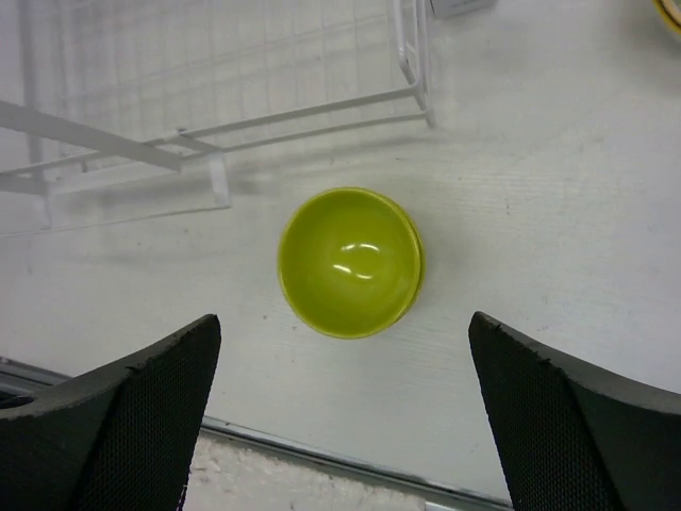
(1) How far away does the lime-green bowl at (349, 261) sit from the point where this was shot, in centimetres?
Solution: About 35.1 centimetres.
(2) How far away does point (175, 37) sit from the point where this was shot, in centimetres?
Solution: About 42.4 centimetres.
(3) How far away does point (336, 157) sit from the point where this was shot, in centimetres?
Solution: About 37.6 centimetres.
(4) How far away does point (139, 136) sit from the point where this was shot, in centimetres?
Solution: About 44.1 centimetres.
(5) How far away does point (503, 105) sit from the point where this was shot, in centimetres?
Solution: About 33.3 centimetres.
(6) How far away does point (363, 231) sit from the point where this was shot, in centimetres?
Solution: About 34.1 centimetres.
